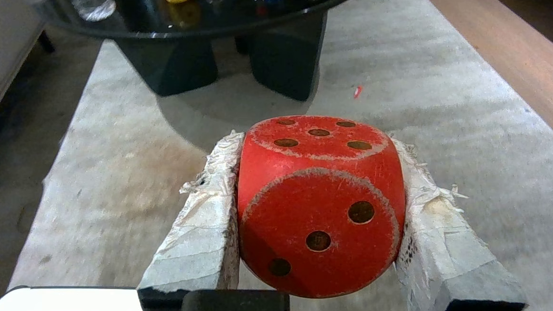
From the look of it, the surface at <403, 6> is 55.1 in from the camera.
The surface at <429, 31> lies at roughly 49.8 in from the camera.
In camera coordinates, the surface at <153, 85> has a depth of 42.2 in.
The distance of the surface at <153, 85> from the surface at <403, 6> is about 45.2 in.
In camera coordinates, the surface at <15, 116> has a depth of 44.2 in.
Of the surface at <72, 208> and the surface at <532, 78>, the lower depth value goes to the surface at <72, 208>.
The surface at <236, 124> sits 39.4 in from the camera.
